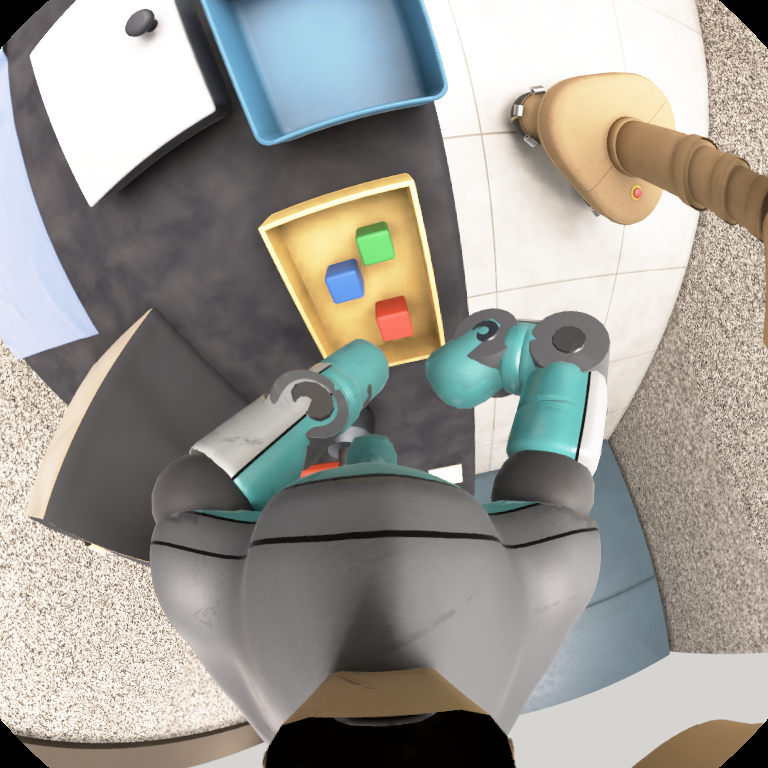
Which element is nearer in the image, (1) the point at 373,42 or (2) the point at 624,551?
(1) the point at 373,42

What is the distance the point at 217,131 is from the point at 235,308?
0.165 metres

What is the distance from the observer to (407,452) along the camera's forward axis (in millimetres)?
483

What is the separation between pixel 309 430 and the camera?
0.246 feet

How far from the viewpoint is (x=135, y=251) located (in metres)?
0.203

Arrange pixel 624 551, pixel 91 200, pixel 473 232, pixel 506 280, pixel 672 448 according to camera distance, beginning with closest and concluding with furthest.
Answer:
pixel 91 200 → pixel 473 232 → pixel 506 280 → pixel 672 448 → pixel 624 551

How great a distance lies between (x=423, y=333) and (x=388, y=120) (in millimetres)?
197

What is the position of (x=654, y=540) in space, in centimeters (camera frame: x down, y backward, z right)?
(115.2, -142.2, 199.0)

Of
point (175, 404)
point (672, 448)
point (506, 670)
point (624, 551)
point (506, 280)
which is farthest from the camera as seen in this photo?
point (624, 551)

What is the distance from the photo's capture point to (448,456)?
1.651 ft

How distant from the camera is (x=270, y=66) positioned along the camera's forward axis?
0.115 m

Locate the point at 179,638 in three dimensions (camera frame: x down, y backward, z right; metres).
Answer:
(1.160, -0.829, -0.932)

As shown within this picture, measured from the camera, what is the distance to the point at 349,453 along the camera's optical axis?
12.8 centimetres

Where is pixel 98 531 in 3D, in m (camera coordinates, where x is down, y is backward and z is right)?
(0.106, -0.134, -0.206)

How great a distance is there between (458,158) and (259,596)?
40.32 inches

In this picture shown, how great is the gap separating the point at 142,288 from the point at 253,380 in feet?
0.552

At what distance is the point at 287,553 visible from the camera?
0.028 meters

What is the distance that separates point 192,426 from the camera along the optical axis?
0.272 m

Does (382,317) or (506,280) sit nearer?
(382,317)

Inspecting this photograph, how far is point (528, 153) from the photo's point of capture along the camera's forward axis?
0.700 m

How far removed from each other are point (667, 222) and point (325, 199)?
1.524 meters

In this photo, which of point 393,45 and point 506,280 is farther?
point 506,280

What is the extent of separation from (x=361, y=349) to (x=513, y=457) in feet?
0.214
